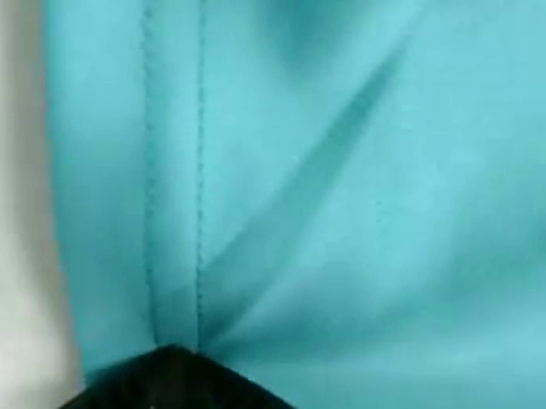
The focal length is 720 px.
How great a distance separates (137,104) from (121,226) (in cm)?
2.1

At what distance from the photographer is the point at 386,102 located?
12.6cm

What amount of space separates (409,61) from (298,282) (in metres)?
0.04

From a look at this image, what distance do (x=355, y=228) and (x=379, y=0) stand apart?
38 millimetres

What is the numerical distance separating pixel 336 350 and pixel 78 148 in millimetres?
62

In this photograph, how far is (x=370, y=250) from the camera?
0.13 metres

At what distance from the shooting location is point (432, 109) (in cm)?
12.8

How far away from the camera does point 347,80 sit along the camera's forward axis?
123 millimetres

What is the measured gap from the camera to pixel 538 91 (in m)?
0.13

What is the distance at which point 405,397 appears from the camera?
146mm

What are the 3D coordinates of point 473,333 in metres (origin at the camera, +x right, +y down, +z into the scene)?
(0.038, 0.025, 0.142)

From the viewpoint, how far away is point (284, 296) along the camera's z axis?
13.1cm

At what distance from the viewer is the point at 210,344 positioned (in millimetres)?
133

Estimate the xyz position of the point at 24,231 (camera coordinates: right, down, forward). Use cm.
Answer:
(-4.3, 0.5, 12.2)

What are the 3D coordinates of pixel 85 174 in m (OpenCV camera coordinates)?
(-0.031, -0.005, 0.119)

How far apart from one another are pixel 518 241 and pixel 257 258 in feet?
0.16

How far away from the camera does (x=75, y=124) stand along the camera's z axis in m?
0.12

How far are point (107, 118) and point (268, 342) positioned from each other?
51 millimetres
